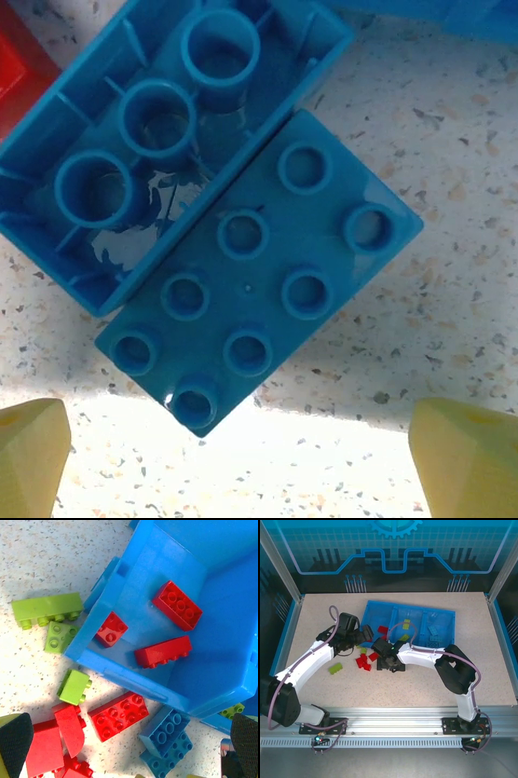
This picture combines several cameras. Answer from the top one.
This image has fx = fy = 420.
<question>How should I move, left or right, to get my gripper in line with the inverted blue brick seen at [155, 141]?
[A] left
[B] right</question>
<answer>[A]</answer>
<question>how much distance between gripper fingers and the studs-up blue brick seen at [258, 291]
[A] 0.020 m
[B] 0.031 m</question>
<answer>[B]</answer>
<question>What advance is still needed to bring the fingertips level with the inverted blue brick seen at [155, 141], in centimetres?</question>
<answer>1.6 cm</answer>
